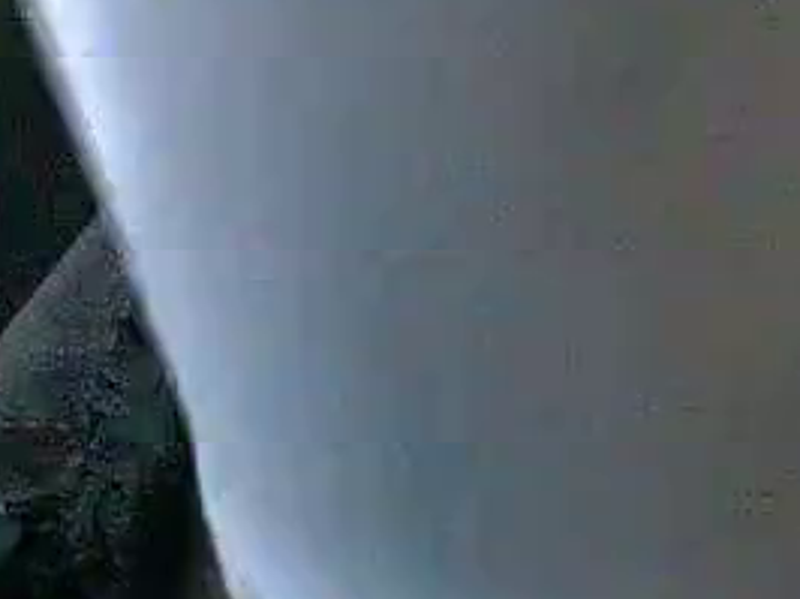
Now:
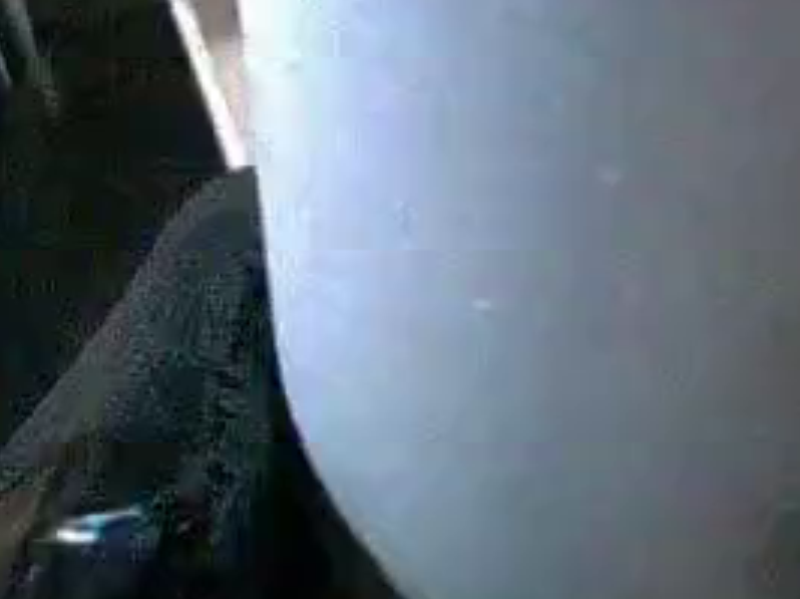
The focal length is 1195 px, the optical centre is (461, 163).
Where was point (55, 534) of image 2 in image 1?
on the gripper
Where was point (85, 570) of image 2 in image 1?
on the gripper
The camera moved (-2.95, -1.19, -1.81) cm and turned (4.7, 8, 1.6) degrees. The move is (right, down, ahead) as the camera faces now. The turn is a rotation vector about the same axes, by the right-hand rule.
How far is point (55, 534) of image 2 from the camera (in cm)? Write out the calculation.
Same point in image 1: it moves with the camera, so can't triangulate
Depth by eye ≈ 6.0 cm
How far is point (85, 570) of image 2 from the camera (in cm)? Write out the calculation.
Same point in image 1: it moves with the camera, so can't triangulate
Depth by eye ≈ 5.8 cm
